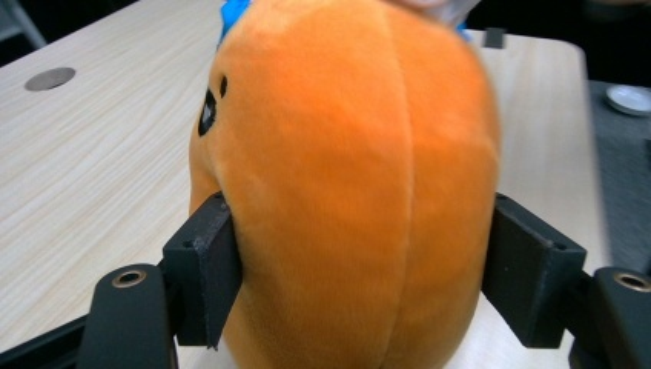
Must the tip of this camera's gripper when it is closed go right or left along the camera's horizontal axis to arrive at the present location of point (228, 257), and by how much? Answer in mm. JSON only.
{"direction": "left", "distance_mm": 31}

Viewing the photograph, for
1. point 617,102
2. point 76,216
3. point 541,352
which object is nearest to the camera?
point 541,352

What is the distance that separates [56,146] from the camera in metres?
0.281

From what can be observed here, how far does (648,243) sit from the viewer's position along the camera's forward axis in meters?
0.899

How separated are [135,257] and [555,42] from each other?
0.444 m

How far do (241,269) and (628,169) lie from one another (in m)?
1.408

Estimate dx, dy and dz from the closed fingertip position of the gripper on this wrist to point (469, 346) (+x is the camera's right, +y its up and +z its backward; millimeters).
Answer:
(60, -71, -48)

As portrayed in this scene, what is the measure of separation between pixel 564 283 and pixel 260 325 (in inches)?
2.63

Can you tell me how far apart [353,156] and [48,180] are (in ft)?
0.952

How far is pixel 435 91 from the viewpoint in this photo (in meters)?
0.066

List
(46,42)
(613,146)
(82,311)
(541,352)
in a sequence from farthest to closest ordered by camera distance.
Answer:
(46,42), (613,146), (82,311), (541,352)

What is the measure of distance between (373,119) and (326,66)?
14 millimetres

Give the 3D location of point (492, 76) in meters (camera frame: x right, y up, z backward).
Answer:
(0.160, 0.104, -0.318)

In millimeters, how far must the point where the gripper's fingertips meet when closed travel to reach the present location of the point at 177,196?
168

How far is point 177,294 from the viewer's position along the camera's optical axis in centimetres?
6.4

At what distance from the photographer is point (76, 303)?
186mm

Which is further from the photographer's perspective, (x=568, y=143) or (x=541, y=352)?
(x=568, y=143)

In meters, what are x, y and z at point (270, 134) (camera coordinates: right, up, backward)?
(-0.011, 0.010, -0.067)

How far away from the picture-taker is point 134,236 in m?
0.215

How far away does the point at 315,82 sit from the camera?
0.210 ft

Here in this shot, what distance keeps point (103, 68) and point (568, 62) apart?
1.616ft

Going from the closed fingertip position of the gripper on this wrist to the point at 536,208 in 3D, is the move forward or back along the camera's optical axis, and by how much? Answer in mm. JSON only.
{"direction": "forward", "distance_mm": 100}

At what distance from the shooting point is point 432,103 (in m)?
0.065

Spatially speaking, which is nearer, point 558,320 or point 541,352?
point 558,320

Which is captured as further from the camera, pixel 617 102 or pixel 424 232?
pixel 617 102

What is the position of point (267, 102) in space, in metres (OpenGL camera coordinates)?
(-0.012, 0.017, -0.067)

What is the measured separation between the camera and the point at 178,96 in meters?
0.324
